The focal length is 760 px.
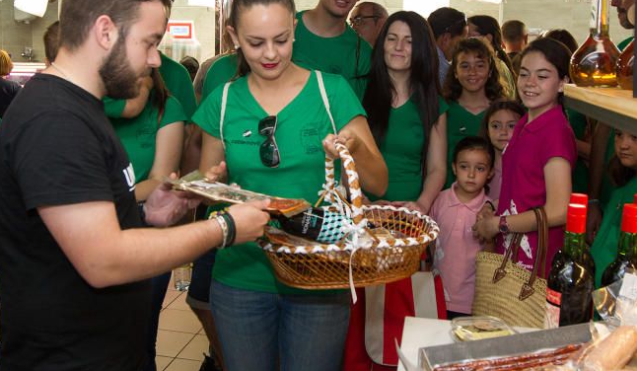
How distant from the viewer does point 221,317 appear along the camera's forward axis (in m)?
2.46

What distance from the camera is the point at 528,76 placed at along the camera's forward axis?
313 centimetres

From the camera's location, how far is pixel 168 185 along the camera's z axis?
7.12 ft

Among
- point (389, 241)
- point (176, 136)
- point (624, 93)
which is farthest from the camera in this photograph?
point (176, 136)

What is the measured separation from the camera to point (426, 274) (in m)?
3.03

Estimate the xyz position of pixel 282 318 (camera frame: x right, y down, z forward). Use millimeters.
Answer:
(-116, 424, 2446)

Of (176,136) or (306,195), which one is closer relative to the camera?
(306,195)

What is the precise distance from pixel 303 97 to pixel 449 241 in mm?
1229

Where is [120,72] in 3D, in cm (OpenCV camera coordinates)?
(-46, -26, 173)

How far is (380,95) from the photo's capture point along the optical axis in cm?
333

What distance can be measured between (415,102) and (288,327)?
4.32 feet

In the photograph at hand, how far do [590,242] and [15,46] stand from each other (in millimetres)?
6236

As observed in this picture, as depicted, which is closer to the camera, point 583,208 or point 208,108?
point 583,208

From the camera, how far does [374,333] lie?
9.56 ft

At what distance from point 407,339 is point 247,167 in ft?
2.42

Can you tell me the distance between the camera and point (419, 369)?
1617 mm

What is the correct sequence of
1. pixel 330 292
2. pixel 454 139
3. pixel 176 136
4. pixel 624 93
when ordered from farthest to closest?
pixel 454 139 → pixel 176 136 → pixel 330 292 → pixel 624 93

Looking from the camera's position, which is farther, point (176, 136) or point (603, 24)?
point (176, 136)

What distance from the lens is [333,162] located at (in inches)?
90.7

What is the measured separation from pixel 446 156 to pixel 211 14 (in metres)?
3.64

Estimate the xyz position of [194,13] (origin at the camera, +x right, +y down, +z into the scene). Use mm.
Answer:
(-1084, -1508, 6601)

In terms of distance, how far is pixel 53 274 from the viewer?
1.69 m

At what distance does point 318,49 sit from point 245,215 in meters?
1.73
